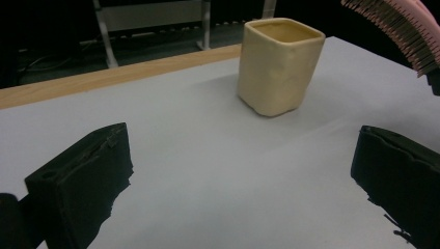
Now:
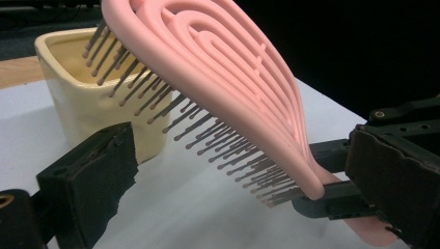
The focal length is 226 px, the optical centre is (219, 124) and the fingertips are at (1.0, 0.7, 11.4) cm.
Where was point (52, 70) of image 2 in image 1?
[260, 38]
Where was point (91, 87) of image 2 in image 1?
[289, 44]
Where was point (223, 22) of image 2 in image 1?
out of view
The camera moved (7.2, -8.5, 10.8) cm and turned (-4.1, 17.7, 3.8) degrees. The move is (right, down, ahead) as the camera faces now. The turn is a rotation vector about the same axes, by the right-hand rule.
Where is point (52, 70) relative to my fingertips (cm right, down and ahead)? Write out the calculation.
In image 1: (260, 38)
Lens distortion: small
Corrected for the turn = (260, 38) rotated by (4.1, -17.7, -3.8) degrees = (183, 19)
Shift in x = 183 - 52 = 131 px
Pixels from centre = 183 - 219 = -36 px
Depth = (focal length · move right - pixels from centre · move ahead) / shift = (226 · 7.2 - (-36) · 10.8) / 131 = (1627.2 - (-388.8)) / 131 = 2016 / 131 = 15.4 cm
Right of the camera ≈ -11.5 cm
Down from the camera ≈ -3.8 cm
From the fingertips = (right, down, depth) - fingertips = (-11.5, -3.8, 15.4) - (1.0, 0.7, 11.4) = (-12.5, -4.5, 4.0) cm
Would closing now pinch that exact spot? no
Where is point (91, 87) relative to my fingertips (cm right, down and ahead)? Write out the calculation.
In image 1: (289, 44)
Lens distortion: small
Corrected for the turn = (289, 44) rotated by (4.1, -17.7, -3.8) degrees = (212, 27)
Shift in x = 212 - 91 = 121 px
Pixels from centre = 212 - 219 = -7 px
Depth = (focal length · move right - pixels from centre · move ahead) / shift = (226 · 7.2 - (-7) · 10.8) / 121 = (1627.2 - (-75.6)) / 121 = 1702.8 / 121 = 14.1 cm
Right of the camera = (x - centre x) · depth / focal length = (91 - 219) · 14.1 / 226 = -8.0 cm
Down from the camera = (y - centre y) · depth / focal length = (87 - 124) · 14.1 / 226 = -2.3 cm
From the fingertips = (right, down, depth) - fingertips = (-8.0, -2.3, 14.1) - (1.0, 0.7, 11.4) = (-9.0, -3.0, 2.7) cm
Would closing now pinch that exact spot? no
